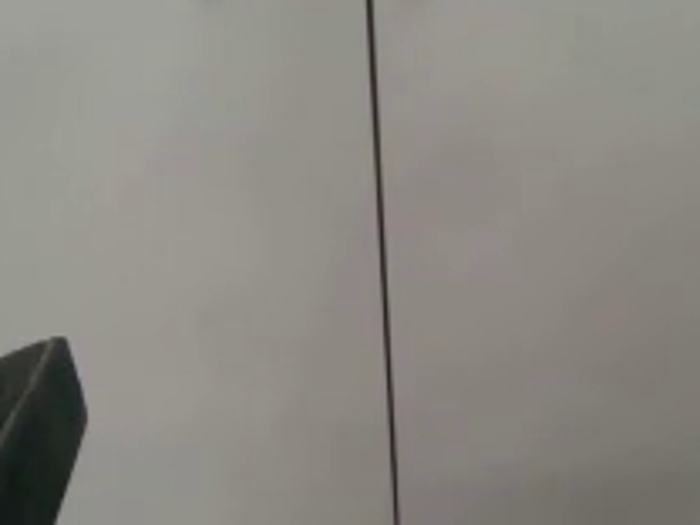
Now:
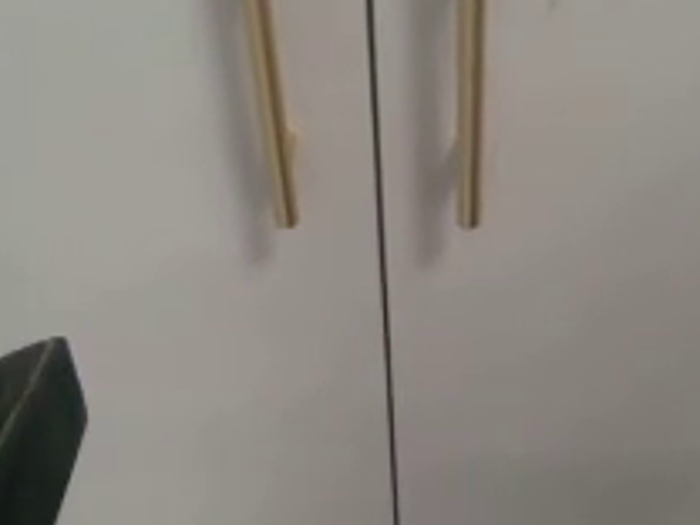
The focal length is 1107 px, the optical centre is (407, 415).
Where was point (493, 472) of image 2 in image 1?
[500, 291]
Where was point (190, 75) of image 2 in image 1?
out of view
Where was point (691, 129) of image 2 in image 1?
out of view
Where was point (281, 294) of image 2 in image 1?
[239, 27]
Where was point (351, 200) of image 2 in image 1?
out of view
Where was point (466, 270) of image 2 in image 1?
out of view
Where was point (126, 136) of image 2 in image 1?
out of view
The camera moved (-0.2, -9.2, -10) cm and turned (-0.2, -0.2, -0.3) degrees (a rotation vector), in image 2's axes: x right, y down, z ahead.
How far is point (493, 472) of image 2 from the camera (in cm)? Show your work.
Same point in image 1: (500, 291)
Lens distortion: small
With the camera's turn undone = (500, 291) rotated by (0.2, 0.2, 0.3) degrees = (505, 288)
Disparity in y = 288 - 472 = -184 px
Pixels from centre = 288 - 415 = -127 px
Depth = (focal length * move down - pixels from centre * move ahead) / disparity = (1107 * (-9.2) - (-127) * (-10)) / (-184) = (-10184.4 - 1270) / (-184) = -11454.4 / (-184) = 62.3 cm
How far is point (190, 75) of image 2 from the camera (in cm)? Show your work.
Same point in image 1: out of view, so can't triangulate
Depth by eye: about 42.7 cm
